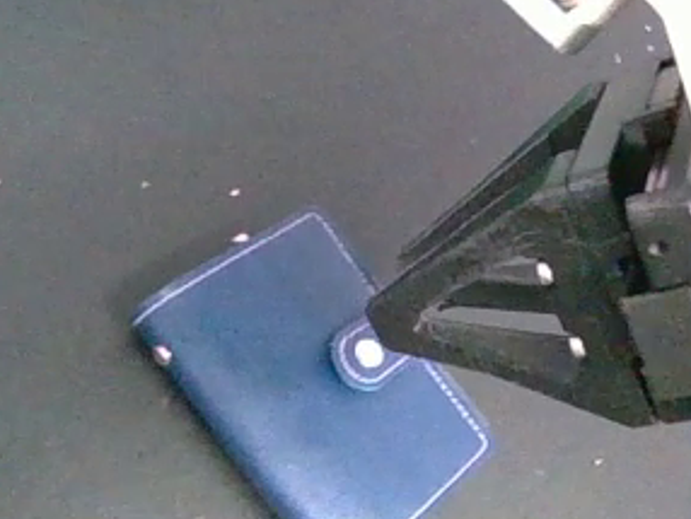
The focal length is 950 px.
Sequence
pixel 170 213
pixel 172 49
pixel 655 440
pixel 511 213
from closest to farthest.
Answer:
pixel 511 213 < pixel 170 213 < pixel 172 49 < pixel 655 440

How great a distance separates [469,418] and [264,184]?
0.360ft

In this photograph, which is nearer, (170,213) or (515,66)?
(170,213)

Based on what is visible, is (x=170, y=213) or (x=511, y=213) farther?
(x=170, y=213)

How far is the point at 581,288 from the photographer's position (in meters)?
0.205

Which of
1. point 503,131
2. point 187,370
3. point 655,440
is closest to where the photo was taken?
point 187,370

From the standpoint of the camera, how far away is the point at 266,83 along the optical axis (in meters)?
0.364

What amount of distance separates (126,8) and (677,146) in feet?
0.737

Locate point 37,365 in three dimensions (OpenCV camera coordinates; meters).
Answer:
(-0.088, 0.031, 0.278)

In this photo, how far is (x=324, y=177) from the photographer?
35.6 cm

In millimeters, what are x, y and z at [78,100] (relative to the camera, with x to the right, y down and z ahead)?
(-87, -52, 323)

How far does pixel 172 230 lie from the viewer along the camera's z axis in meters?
0.318

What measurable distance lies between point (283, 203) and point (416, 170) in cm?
6.4

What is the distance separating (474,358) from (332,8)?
0.671ft

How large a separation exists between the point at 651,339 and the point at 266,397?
0.130 m

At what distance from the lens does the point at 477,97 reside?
415 millimetres

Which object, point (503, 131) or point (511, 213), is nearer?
point (511, 213)

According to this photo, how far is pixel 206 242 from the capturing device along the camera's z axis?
322mm

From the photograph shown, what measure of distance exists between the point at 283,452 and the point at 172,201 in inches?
3.75

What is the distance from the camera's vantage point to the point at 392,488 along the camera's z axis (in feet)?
0.962

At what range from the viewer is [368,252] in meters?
0.351

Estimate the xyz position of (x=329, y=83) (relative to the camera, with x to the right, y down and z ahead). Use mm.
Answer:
(-6, -69, 378)

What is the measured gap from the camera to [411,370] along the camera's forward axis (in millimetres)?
313
